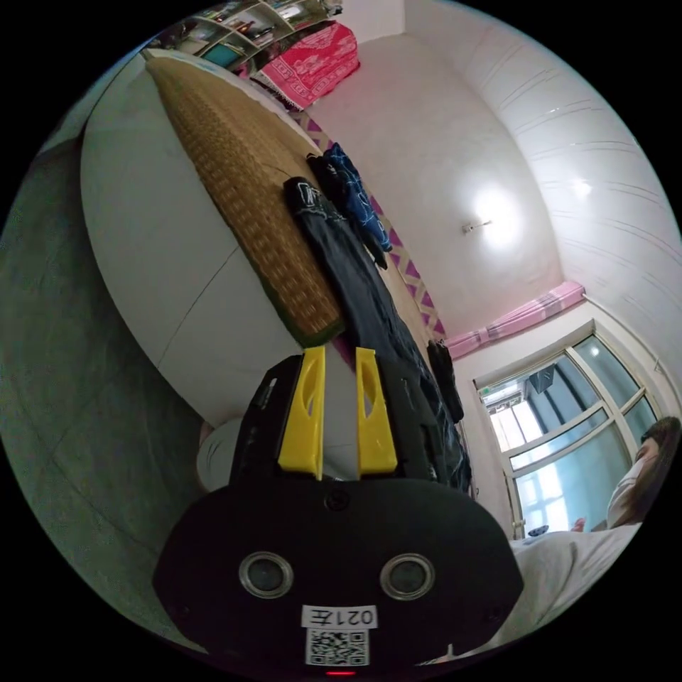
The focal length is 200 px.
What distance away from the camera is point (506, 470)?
1094mm

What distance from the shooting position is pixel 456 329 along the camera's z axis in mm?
2330

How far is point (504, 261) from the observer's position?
1723 millimetres

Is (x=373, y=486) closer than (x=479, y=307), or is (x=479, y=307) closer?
(x=373, y=486)

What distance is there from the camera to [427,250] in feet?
6.337

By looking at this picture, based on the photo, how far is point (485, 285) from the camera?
76.52 inches

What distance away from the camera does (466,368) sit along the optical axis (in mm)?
2062

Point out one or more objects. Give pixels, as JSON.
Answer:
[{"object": "bed", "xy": [163, 234]}, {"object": "blue patterned cloth", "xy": [355, 192]}, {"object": "woven straw mat", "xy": [241, 192]}, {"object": "black jeans", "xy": [355, 284]}]

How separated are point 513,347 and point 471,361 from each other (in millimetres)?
537

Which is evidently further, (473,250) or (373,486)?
(473,250)

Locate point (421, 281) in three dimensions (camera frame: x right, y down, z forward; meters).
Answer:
(0.878, -0.753, 2.138)

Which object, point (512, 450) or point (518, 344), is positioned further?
point (518, 344)

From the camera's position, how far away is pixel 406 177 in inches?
60.95

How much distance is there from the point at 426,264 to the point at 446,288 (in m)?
0.368

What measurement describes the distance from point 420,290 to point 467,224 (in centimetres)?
93.3

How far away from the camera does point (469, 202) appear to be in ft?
4.955

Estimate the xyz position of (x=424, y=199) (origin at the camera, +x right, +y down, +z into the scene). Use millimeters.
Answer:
(816, -1514, 1641)

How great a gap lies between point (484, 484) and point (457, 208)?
254.6 centimetres
